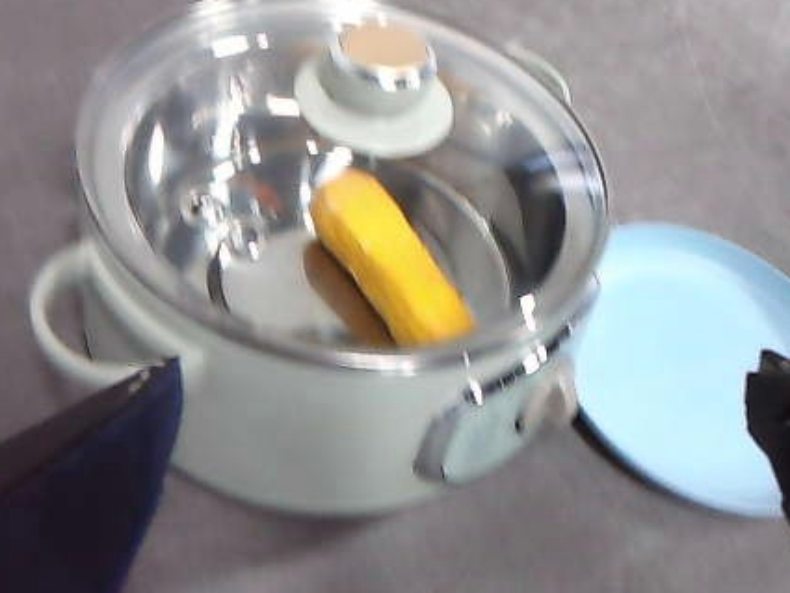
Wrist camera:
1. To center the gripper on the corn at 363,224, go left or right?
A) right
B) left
B) left
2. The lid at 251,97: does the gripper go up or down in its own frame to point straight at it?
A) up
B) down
B) down
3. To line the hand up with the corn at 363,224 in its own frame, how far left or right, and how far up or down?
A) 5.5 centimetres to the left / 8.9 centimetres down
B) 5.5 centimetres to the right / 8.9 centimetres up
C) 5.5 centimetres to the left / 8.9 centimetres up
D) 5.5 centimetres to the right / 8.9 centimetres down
A) 5.5 centimetres to the left / 8.9 centimetres down
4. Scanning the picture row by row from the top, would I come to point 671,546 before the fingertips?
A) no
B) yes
A) no
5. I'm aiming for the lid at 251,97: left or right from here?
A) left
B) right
A) left
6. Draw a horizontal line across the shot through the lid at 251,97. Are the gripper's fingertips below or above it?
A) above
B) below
B) below
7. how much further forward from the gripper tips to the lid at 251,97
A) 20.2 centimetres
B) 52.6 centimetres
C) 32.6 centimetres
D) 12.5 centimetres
C) 32.6 centimetres
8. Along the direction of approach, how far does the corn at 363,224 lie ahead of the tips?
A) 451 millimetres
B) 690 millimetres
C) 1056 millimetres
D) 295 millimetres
D) 295 millimetres
